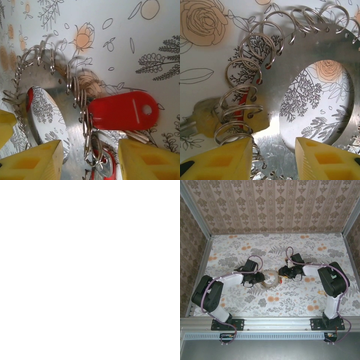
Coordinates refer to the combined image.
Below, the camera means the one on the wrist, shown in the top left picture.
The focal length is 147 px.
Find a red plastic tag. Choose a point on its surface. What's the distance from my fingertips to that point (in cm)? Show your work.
Where the fingertips would meet: at (90, 145), depth ~ 9.3 cm
Red plastic tag: at (118, 110), depth ~ 8.8 cm
Ahead = object depth - fingertip depth = 8.8 - 9.3 = -0.5 cm
Right of the fingertips ~ 1.6 cm
Down from the fingertips ~ -2.3 cm
Straight-line distance = sqrt(ahead**2 + right**2 + down**2) = sqrt((-0.5)**2 + 1.6**2 + (-2.3)**2) = 2.8 cm
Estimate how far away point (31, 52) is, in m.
0.16
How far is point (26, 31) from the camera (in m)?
0.16
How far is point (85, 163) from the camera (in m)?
0.12
